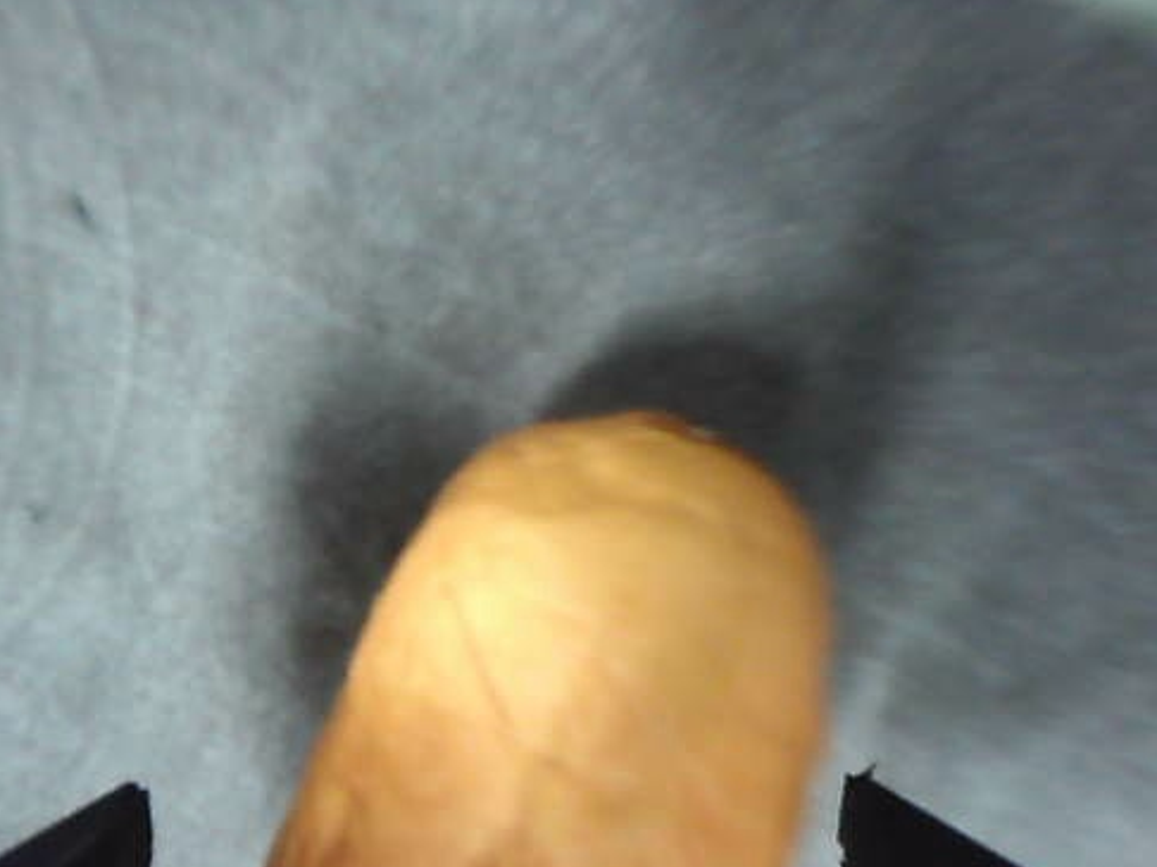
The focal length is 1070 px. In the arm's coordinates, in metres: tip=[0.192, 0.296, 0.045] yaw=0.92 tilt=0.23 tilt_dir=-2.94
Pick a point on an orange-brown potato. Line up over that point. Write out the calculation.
Orange-brown potato: at (548, 803)
Going straight down, the gripper lands at: (504, 816)
Error right in the picture: about 0.008 m
Error up in the picture: about 0.013 m
Picture right, in the arm's axes = (cos(yaw), sin(yaw)) = (cos(0.92), sin(0.92)) = (0.606, 0.796)
Picture up, in the arm's axes = (-sin(yaw), cos(yaw)) = (-0.796, 0.606)
Move = error right * picture right + error up * picture up = 0.008 * (0.606, 0.796) + 0.013 * (-0.796, 0.606) = (-0.005, 0.014) m
Target = tip + move = (0.192, 0.296) + (-0.005, 0.014) = (0.187, 0.310) m
Distance to move = sqrt((-0.005)^2 + 0.014^2) = 0.015 m
Lined up already (within 0.02 m)? 0.015 < 0.02, so yes
